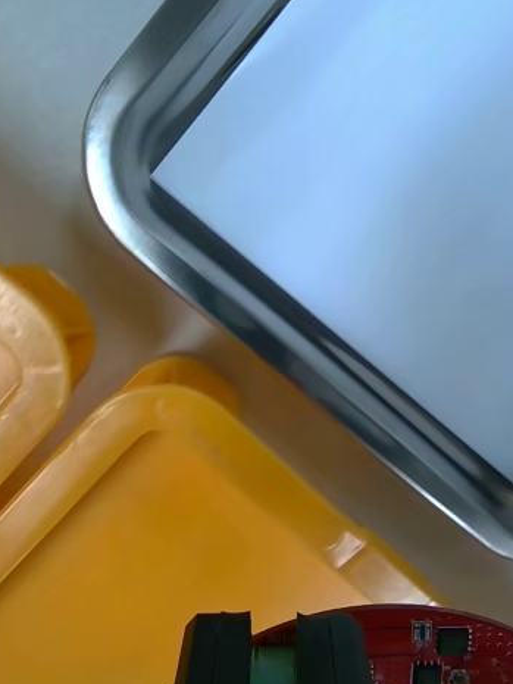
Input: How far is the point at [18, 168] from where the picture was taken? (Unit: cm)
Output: Close to 21.9 centimeters.
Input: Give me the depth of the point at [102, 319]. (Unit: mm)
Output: Around 231 millimeters.
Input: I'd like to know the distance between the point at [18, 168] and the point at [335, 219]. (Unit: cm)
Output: It's about 12.1 centimeters.
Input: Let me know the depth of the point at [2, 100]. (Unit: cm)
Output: The camera is 21.4 centimeters from the point at [2, 100].
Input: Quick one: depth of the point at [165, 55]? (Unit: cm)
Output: It's roughly 18.5 centimeters from the lens.
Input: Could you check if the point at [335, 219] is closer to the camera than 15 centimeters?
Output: No
